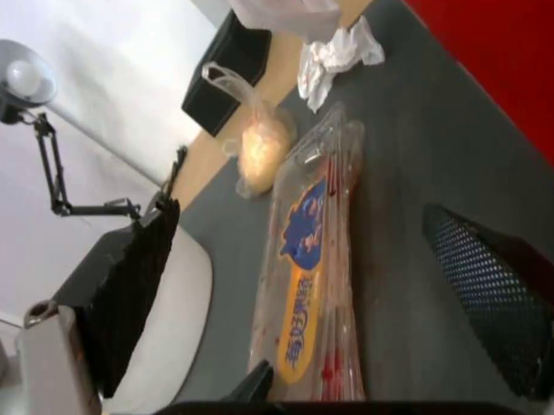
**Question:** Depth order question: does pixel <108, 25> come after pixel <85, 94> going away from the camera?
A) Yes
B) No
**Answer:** B)

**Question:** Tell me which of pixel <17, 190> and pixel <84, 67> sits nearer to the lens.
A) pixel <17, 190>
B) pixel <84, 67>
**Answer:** B)

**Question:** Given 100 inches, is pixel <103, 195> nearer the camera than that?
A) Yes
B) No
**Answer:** A)

